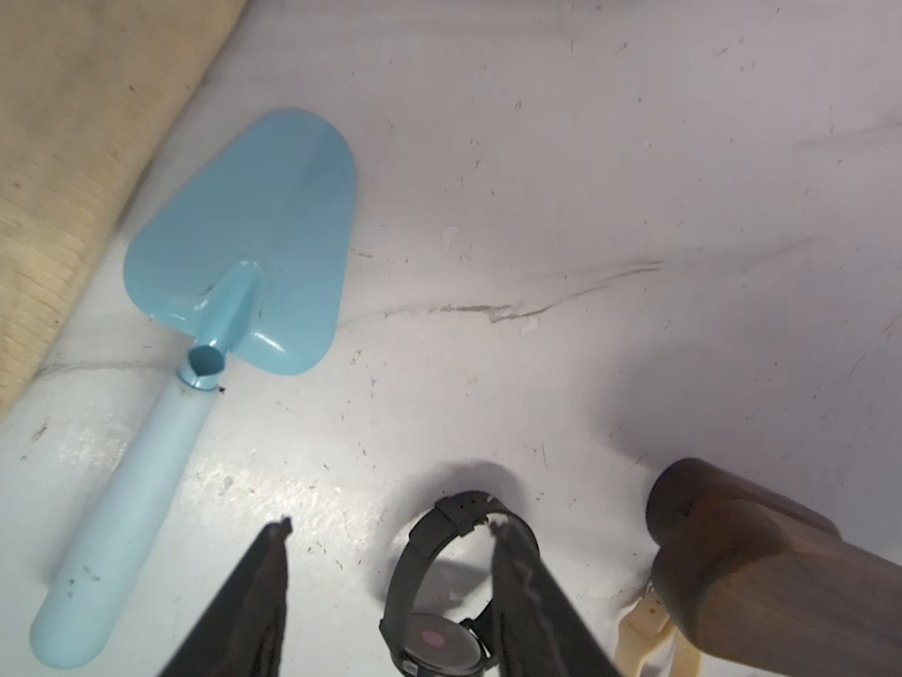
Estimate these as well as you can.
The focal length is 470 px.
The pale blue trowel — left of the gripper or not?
Yes
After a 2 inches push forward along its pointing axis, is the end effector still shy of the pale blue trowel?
Yes
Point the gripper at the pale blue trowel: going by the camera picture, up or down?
up
